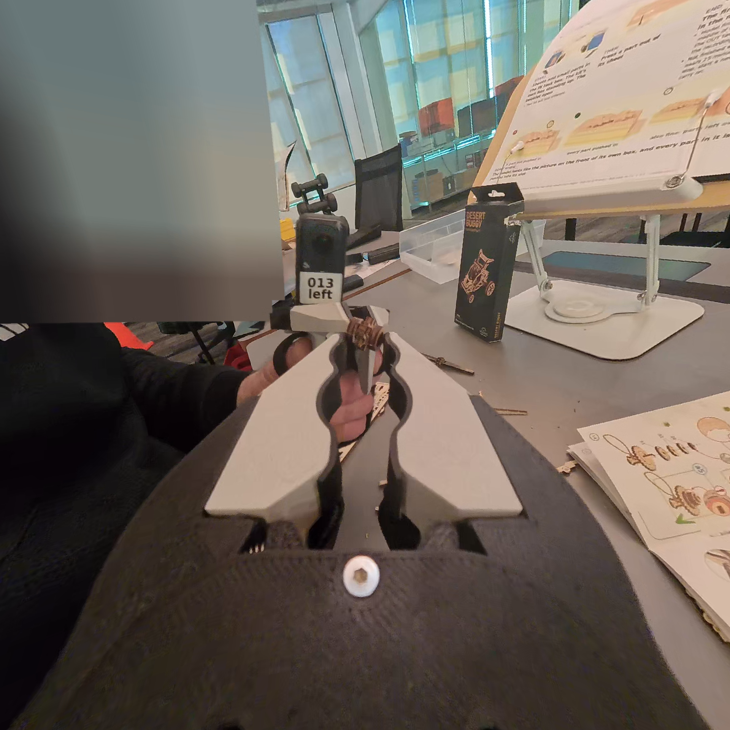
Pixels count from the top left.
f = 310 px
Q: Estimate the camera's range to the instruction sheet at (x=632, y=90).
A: It's 33.6 cm away.
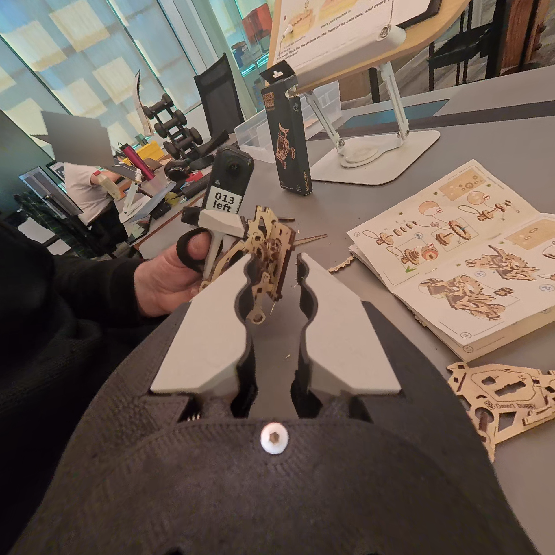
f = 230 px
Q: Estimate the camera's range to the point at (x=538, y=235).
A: It's 21.6 cm away.
